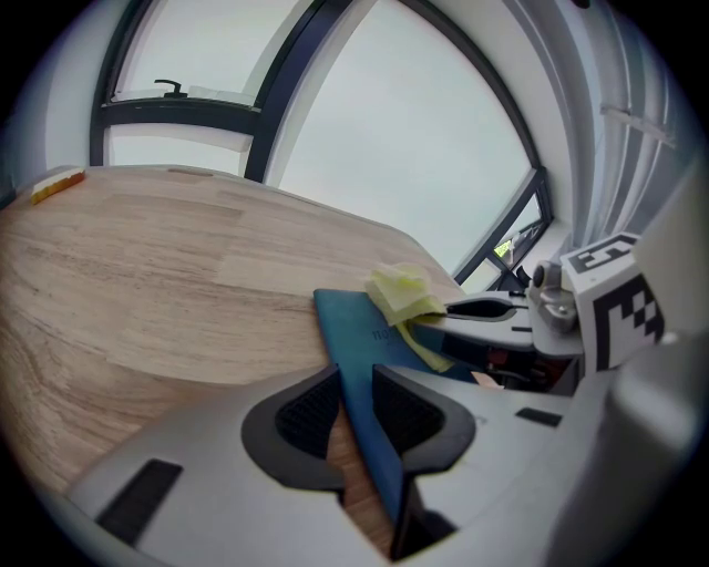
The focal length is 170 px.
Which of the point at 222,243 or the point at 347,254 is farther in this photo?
the point at 347,254

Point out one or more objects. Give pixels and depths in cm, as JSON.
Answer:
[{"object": "blue cover", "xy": [356, 331], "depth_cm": 13.3}]

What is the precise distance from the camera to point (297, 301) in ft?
0.466

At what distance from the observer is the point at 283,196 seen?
1.072ft

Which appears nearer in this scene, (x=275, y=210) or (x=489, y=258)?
(x=275, y=210)

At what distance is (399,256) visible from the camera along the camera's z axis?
1.149 feet

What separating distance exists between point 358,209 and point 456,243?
0.835 meters

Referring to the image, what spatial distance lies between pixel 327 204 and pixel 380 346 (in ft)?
2.642

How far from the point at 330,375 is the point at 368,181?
0.860 meters

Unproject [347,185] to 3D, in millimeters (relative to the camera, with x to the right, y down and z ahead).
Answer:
(-27, -473, 742)

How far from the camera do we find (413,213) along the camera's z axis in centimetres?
91.5

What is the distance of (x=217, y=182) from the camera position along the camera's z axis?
253 mm

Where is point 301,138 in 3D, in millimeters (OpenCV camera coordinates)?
(-214, -605, 556)

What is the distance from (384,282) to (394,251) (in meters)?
0.230

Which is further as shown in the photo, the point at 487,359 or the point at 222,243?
the point at 222,243

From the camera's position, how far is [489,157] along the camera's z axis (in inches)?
28.24

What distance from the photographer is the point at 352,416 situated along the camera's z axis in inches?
3.43

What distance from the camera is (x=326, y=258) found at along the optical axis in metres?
0.215
